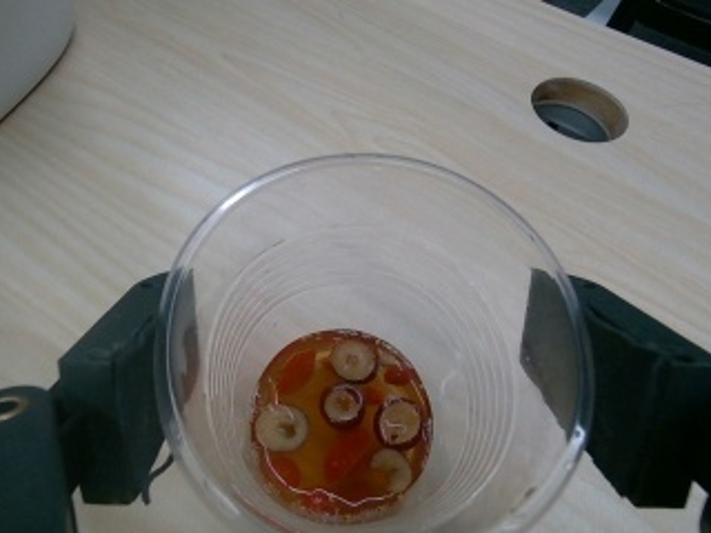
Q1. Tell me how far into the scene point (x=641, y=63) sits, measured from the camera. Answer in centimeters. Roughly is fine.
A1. 29 centimeters

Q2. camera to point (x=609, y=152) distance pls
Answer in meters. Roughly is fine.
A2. 0.25 meters

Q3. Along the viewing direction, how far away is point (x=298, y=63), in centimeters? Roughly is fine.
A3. 26 centimeters

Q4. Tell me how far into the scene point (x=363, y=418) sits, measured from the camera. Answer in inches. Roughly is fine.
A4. 4 inches

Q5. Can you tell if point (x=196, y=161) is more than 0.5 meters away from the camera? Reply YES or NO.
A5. NO

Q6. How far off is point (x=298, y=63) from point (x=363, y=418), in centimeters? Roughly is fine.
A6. 22 centimeters

